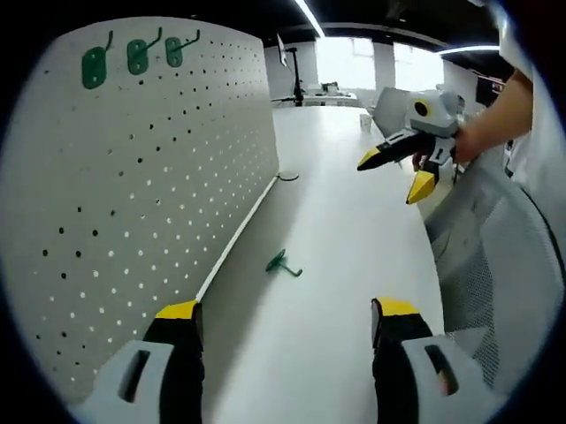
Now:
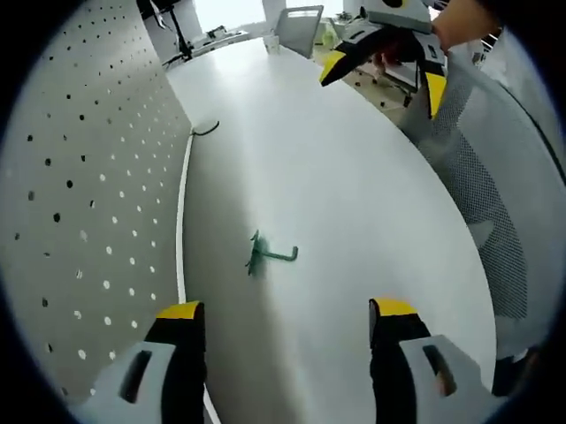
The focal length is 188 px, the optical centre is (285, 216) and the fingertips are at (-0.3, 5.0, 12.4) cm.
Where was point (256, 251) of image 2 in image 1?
[277, 262]
